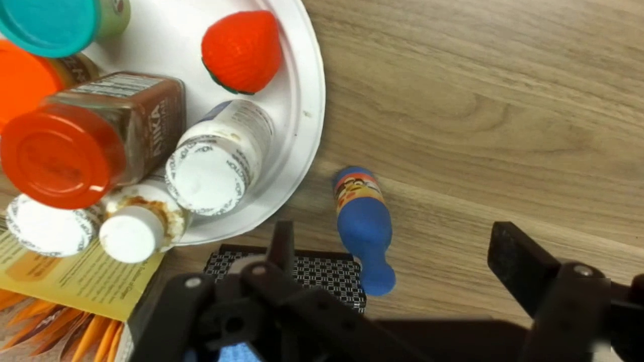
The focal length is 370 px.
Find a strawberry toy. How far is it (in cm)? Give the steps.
Position in the image: (241, 53)
Opposite edges: (202, 57), (281, 49)
Apparent span = sqrt((281 - 202)**2 + (57 - 49)**2) = 79 px
True span ~ 4.3 cm
Depth = focal length * true span / apparent span = 370 * 4.3 / 79 = 20.1 cm
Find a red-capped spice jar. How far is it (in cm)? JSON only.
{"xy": [60, 156], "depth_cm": 14.9}
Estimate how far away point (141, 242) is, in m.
0.180
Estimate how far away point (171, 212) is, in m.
0.195
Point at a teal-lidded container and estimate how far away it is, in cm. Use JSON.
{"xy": [48, 25], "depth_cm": 17.9}
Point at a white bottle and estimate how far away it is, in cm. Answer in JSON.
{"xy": [206, 176], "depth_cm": 17.8}
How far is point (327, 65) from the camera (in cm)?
24.1
